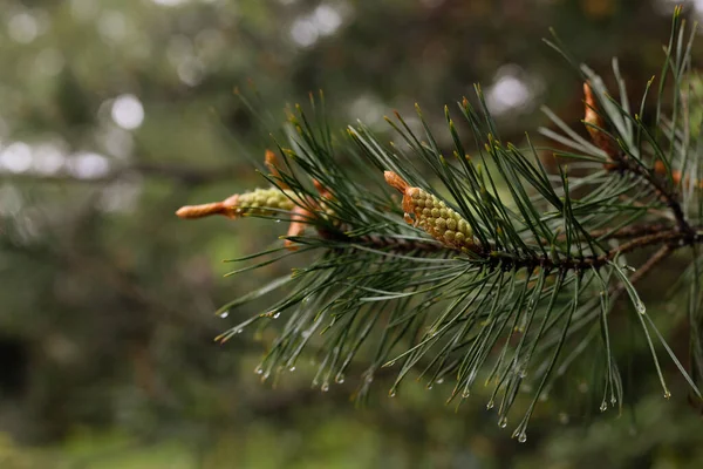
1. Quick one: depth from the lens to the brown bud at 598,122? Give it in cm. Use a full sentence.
The camera sees the brown bud at 598,122 at a depth of 34.1 cm.
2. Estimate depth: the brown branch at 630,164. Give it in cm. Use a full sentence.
From where the picture was taken, the brown branch at 630,164 is about 34.2 cm away.
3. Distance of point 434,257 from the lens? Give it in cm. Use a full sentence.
Point 434,257 has a depth from the camera of 33.6 cm.
